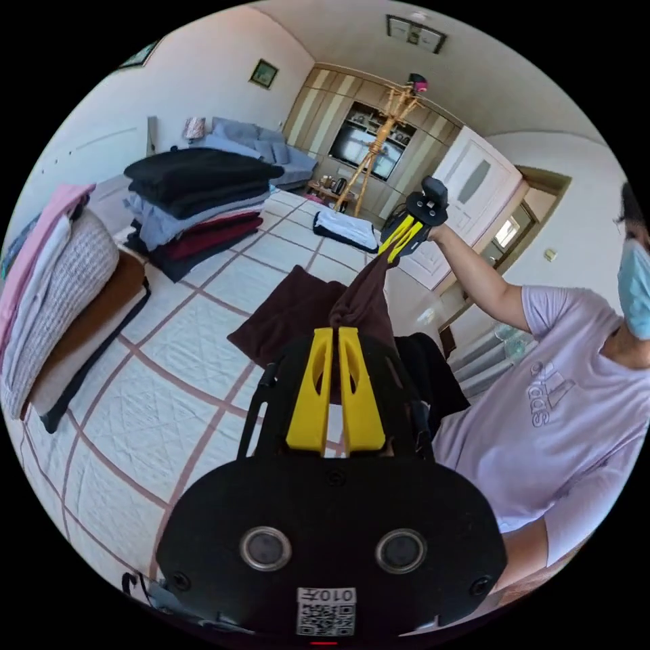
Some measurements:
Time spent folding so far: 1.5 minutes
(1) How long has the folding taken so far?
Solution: 1.5 minutes
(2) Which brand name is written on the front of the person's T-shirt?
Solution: Adidas
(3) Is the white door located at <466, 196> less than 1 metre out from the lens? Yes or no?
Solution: No.
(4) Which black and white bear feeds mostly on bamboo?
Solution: The giant panda
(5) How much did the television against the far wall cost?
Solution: Can't tell from the photo.
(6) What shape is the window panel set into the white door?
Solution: The panel in the white door is an elongated oval.
